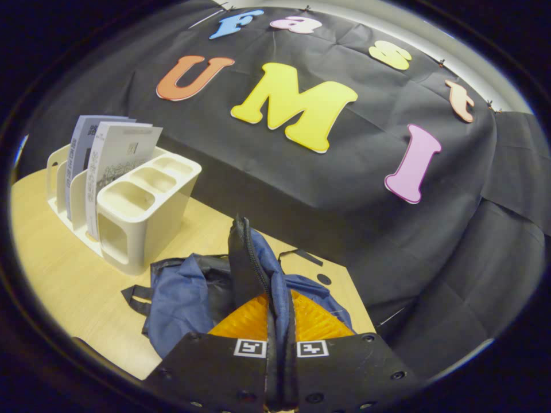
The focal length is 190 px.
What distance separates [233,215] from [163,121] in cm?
53.5

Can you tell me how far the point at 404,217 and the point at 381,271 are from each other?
0.846 feet

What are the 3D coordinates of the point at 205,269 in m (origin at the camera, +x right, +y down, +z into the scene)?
(-0.136, 0.133, 0.324)

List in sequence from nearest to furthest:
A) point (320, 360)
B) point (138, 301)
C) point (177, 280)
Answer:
point (320, 360) < point (138, 301) < point (177, 280)

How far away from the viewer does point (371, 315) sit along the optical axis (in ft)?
2.089

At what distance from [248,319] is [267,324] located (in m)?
0.013

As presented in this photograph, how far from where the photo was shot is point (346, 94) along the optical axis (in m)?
0.507

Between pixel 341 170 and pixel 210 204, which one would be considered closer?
pixel 341 170

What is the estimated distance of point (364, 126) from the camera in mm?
520

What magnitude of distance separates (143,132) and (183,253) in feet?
1.051

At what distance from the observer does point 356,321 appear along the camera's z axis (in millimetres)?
395

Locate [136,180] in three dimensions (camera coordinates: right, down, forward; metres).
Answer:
(-0.268, -0.065, 0.288)

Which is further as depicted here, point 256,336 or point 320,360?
point 256,336

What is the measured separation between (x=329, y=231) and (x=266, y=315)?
1.868ft

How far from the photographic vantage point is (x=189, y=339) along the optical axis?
0.056m

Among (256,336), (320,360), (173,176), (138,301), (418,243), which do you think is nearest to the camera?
(320,360)

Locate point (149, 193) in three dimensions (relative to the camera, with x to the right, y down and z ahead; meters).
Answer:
(-0.228, -0.034, 0.286)

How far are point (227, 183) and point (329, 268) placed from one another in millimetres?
502

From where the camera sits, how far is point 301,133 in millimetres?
560

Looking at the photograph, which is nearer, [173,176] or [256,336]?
[256,336]

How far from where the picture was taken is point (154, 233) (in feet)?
0.917

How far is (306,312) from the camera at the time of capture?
0.097 m

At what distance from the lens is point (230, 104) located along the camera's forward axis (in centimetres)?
56.8
